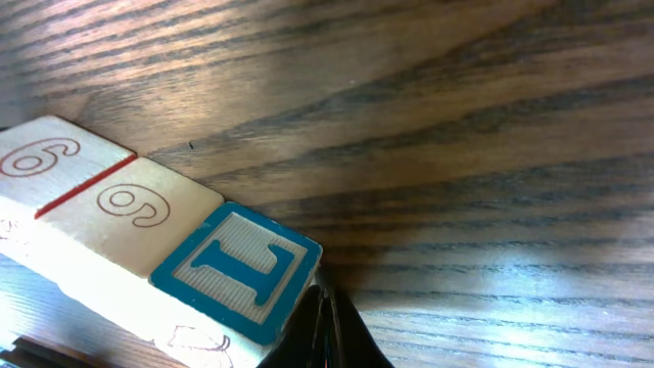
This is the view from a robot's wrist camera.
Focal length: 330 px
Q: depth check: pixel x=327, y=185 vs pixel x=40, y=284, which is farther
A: pixel x=40, y=284
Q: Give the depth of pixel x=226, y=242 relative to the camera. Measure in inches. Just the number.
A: 3.1
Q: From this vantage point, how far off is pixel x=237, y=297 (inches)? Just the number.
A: 2.8
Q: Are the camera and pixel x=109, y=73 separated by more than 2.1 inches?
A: yes
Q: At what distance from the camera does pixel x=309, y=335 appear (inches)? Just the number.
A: 2.6
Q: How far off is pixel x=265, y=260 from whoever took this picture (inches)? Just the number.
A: 3.1
